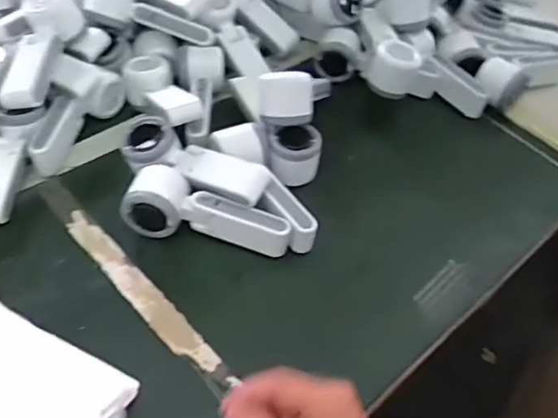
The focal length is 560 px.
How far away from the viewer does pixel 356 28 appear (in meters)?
0.77

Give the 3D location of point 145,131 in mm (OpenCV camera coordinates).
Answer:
(-146, -84, 611)

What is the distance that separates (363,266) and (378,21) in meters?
0.36

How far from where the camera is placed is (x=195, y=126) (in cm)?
63.4

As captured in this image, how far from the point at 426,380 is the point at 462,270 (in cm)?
48.9

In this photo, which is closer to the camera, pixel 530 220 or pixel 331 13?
pixel 530 220

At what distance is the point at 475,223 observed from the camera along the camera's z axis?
693 mm

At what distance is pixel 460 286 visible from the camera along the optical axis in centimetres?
57.2

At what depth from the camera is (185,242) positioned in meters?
0.58

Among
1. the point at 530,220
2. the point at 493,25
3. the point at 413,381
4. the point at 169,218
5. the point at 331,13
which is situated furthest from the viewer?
the point at 413,381

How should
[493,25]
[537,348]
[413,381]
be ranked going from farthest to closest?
[537,348] → [413,381] → [493,25]

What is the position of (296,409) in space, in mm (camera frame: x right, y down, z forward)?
(11, 129, 356)

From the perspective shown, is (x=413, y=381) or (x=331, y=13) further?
(x=413, y=381)

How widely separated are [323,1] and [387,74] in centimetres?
13.8

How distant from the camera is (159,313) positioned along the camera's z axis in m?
0.52

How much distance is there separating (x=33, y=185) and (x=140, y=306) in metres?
0.20

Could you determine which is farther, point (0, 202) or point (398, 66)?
point (398, 66)

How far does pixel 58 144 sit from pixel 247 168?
0.742 ft

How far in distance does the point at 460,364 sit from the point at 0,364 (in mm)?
1241

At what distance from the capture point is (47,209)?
23.07 inches

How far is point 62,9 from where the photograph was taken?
26.11 inches

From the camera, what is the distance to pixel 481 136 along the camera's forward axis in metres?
0.75

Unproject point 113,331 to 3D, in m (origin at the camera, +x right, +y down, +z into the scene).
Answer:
(-0.150, 0.111, 0.505)
